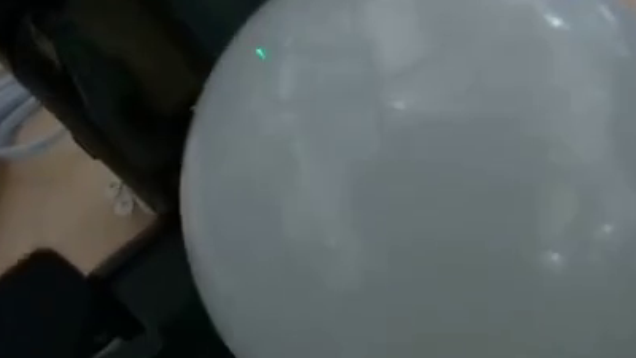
Q1. how far between the point at (159, 177) and the point at (560, 108)
Report lengths in mm.
A1. 93mm

Q2. Checking: how far is the point at (560, 108) from my camera right now, in mm?
A2. 58mm

Q3. I'm wondering how far the point at (91, 110) is from the point at (285, 7). Report lengths in mm.
A3. 78mm

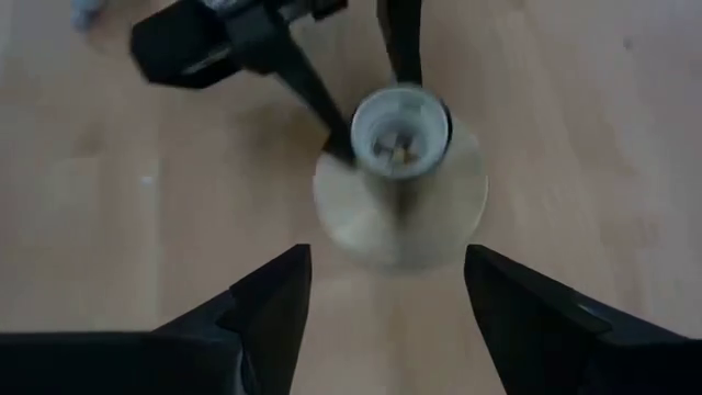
Q4. how far between the point at (249, 316) and the point at (292, 230)
Report lengths in mm.
A4. 149mm

Q5. Checking: how far is the point at (249, 316) from my camera right now, in mm?
A5. 64mm

Q6. I'm wondering how far the point at (255, 338) is from the point at (380, 91). Report lengths in mm.
A6. 113mm

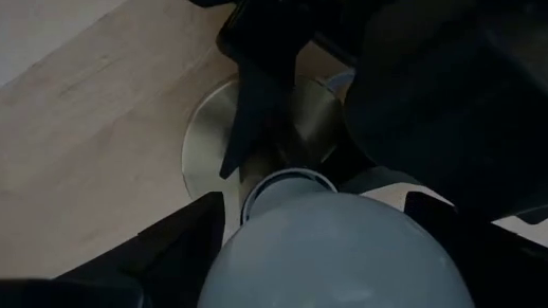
Q7. how far between the point at (144, 119) and the point at (189, 167)
Report lengths in mm.
A7. 36mm

Q8. Checking: how far is the point at (189, 167) from my camera right now, in mm?
A8. 193mm

Q9. I'm wondering how far the point at (111, 72) is from the point at (126, 29). Report lengths in mm.
A9. 23mm

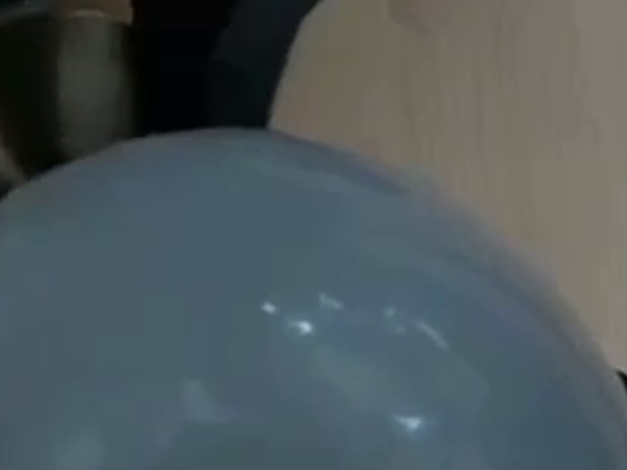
Q10. how far between the point at (281, 92) and the point at (369, 152)
Report lengths in mm.
A10. 25mm

Q11. Checking: how far is the point at (463, 372) from my camera right now, in mm?
A11. 67mm

Q12. I'm wondering how far the point at (463, 372) is from the point at (518, 226). Report lengths in mm.
A12. 166mm

